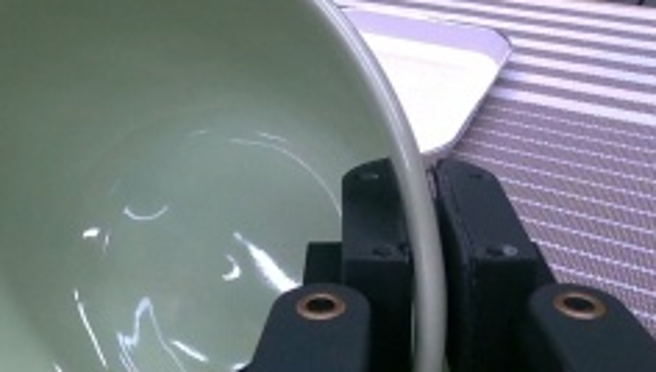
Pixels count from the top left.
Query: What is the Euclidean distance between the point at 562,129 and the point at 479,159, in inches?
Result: 2.3
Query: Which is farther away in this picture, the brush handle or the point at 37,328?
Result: Not in the image
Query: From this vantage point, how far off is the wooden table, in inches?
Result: Not in the image
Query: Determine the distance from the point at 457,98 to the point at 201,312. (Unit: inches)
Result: 10.3
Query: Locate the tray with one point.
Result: 432,79
